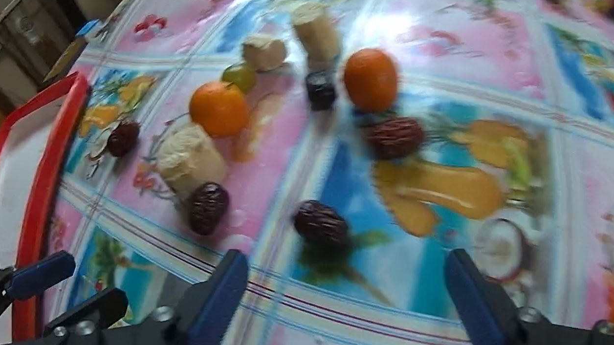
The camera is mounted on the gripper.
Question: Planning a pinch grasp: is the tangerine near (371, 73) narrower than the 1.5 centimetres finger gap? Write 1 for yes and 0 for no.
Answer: 0

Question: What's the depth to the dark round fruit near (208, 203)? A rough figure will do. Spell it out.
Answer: Fourteen centimetres

